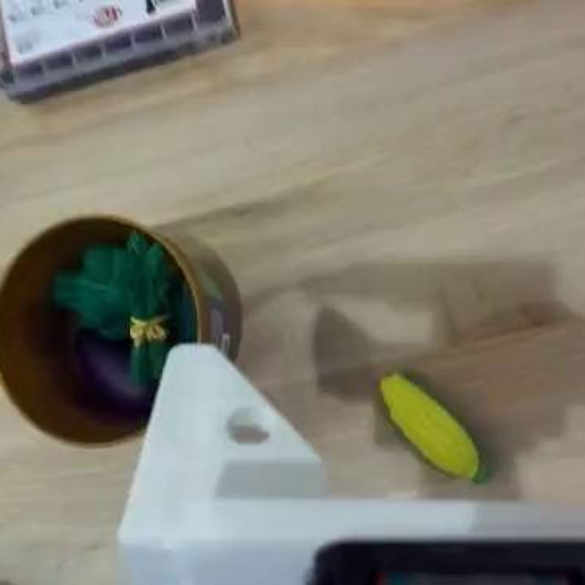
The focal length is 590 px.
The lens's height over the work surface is 43 centimetres.
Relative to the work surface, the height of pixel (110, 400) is 3 centimetres.
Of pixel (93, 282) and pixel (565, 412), pixel (93, 282) is higher.
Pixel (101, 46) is 3 centimetres above the work surface.
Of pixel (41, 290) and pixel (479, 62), pixel (479, 62) is lower.
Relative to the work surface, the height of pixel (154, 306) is 6 centimetres.
